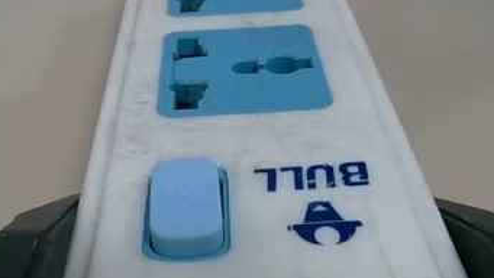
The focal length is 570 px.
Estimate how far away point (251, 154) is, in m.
0.092
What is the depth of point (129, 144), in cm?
9.5
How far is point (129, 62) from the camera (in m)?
0.115
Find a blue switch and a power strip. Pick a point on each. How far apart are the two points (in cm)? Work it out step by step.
Blue switch: at (186, 223), depth ≈ 7.7 cm
Power strip: at (262, 258), depth ≈ 7.7 cm
Offset in the image plane ≈ 1.1 cm
Depth offset = 7.7 − 7.7 = 0.0 cm
Distance = √(offset in the image plane² + depth offset²) = √(1.1² + 0.0²) = 1.1 cm
